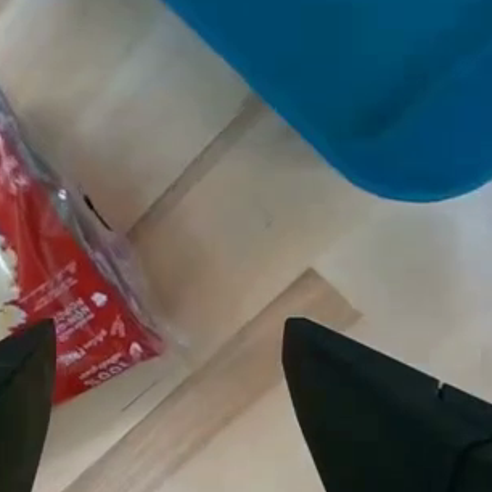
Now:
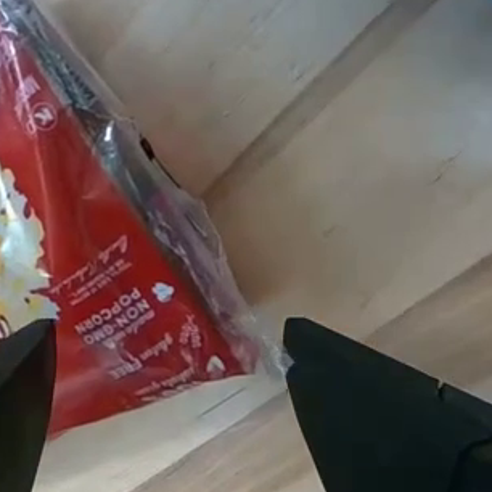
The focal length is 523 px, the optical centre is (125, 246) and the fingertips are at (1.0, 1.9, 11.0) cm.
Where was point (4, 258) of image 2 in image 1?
out of view
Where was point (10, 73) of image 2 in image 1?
out of view
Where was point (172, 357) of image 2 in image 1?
[106, 346]
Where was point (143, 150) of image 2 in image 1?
[86, 204]
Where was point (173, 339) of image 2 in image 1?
[106, 332]
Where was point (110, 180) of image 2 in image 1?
[64, 224]
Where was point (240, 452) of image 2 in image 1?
[154, 436]
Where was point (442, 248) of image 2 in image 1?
[276, 268]
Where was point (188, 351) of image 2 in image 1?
[117, 340]
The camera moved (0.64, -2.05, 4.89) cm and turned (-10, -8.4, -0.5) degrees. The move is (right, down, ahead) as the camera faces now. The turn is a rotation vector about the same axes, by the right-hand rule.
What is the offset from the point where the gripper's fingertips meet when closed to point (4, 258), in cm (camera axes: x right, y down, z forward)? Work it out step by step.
In image 1: out of view, so can't triangulate
Depth by eye: about 11.9 cm
Right of the camera = (x - centre x) * depth / focal length = (4 - 125) * 11.9 / 523 = -2.8 cm
Down from the camera = (y - centre y) * depth / focal length = (258 - 246) * 11.9 / 523 = 0.3 cm
From the fingertips = (right, down, depth) - fingertips = (-2.8, 0.3, 11.9) - (1.0, 1.9, 11.0) = (-3.8, -1.6, 0.9) cm
Between the fingers? maybe
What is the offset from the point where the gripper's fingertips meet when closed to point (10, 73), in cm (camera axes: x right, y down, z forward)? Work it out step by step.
In image 1: out of view, so can't triangulate
Depth by eye: about 10.6 cm
Right of the camera = (x - centre x) * depth / focal length = (10 - 125) * 10.6 / 523 = -2.3 cm
Down from the camera = (y - centre y) * depth / focal length = (73 - 246) * 10.6 / 523 = -3.5 cm
From the fingertips = (right, down, depth) - fingertips = (-2.3, -3.5, 10.6) - (1.0, 1.9, 11.0) = (-3.3, -5.4, -0.4) cm
Between the fingers? no
